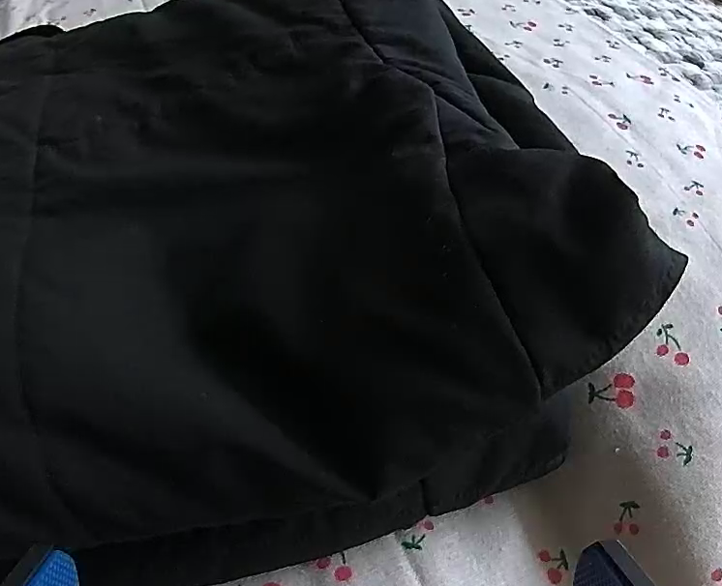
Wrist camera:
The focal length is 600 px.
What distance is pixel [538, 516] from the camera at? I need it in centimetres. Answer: 18.4
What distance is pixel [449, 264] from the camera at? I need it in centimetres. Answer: 15.5
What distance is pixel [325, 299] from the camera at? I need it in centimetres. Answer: 16.3
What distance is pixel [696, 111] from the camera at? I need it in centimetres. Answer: 29.5
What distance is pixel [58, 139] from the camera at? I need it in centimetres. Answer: 22.7
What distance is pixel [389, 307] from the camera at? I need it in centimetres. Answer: 15.7
